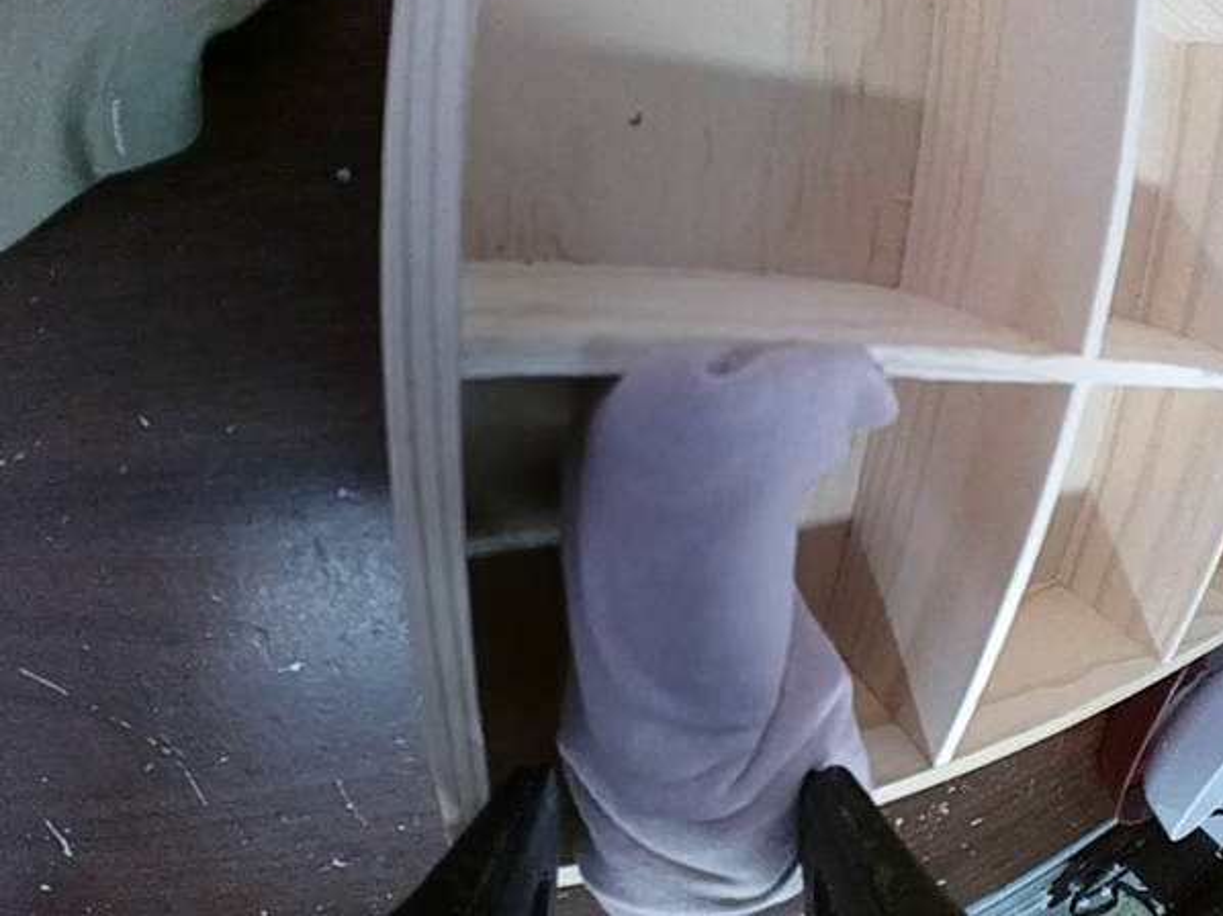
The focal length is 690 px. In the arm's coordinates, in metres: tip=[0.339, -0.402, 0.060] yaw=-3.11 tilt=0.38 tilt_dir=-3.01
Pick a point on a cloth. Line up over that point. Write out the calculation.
Cloth: at (710, 692)
Where the gripper would land: (680, 796)
Error right in the image ≈ 0.001 m
Error up in the image ≈ 0.028 m
Image right, in the arm's axes = (cos(yaw), sin(yaw)) = (cos(-3.11), sin(-3.11)) = (-1.000, -0.032)
Image up, in the arm's axes = (-sin(yaw), cos(yaw)) = (0.032, -1.000)
Move = error right * image right + error up * image up = 0.001 * (-1.000, -0.032) + 0.028 * (0.032, -1.000) = (0.000, -0.028) m
Goal = tip + move = (0.339, -0.402) + (0.000, -0.028) = (0.339, -0.430) m
Distance to move = sqrt(0.000^2 + (-0.028)^2) = 0.028 m
Lined up before moving (within 0.02 m)? 0.028 >= 0.02, so no
